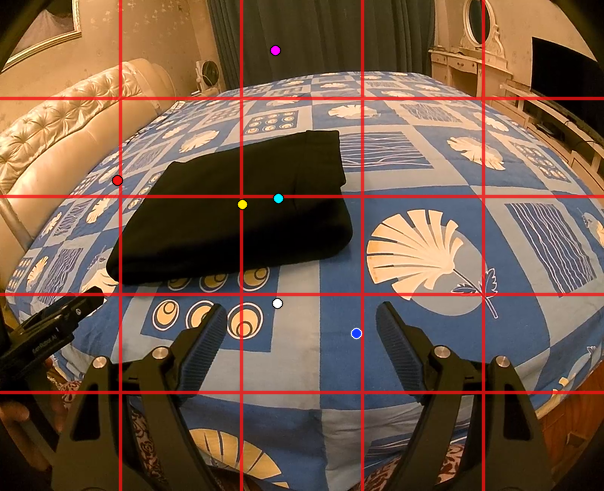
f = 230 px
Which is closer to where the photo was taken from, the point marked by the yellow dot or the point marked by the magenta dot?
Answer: the point marked by the yellow dot
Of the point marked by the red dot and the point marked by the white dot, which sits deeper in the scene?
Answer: the point marked by the red dot
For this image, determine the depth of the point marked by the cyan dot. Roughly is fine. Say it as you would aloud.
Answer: twenty centimetres
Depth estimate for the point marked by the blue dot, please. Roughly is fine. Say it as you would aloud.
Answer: seventeen centimetres
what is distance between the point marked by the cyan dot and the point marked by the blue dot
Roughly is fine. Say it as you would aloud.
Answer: thirteen centimetres
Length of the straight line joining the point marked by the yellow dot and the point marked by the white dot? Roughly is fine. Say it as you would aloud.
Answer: ten centimetres
